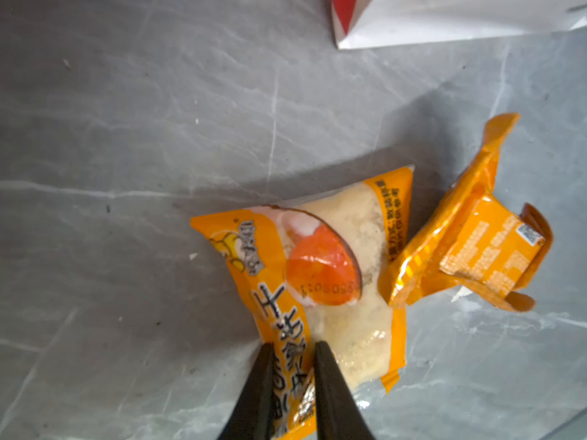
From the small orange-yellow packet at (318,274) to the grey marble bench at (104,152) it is 3 inches.
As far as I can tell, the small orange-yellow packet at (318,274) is 3 inches from the camera.
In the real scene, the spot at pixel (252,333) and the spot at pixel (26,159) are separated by 4 inches, point to point.
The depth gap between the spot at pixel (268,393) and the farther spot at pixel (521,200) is 2 inches.
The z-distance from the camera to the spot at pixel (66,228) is 3 inches.
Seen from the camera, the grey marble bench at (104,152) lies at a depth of 3 inches.
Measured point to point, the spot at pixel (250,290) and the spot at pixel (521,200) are 5 inches apart.
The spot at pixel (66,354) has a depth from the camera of 4 inches.
